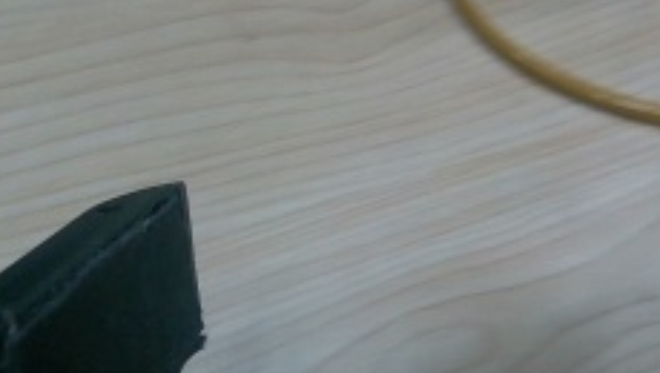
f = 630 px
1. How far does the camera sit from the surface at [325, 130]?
around 6.7 inches
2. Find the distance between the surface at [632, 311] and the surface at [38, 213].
around 5.5 inches
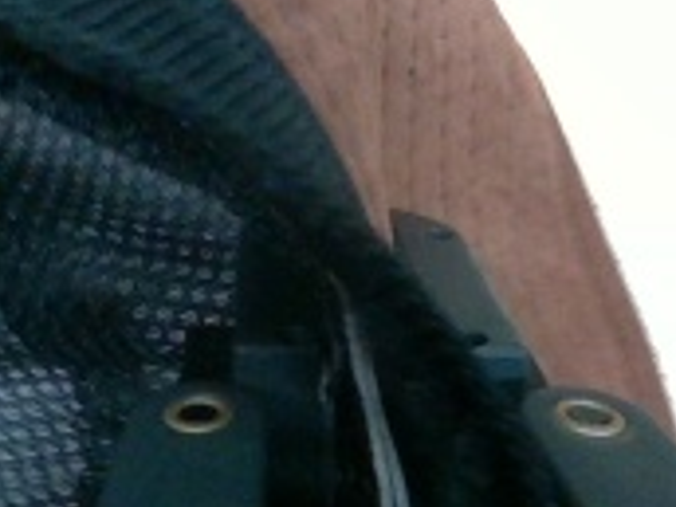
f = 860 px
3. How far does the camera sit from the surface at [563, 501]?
around 2.6 inches
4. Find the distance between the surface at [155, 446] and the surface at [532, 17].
around 5.6 inches
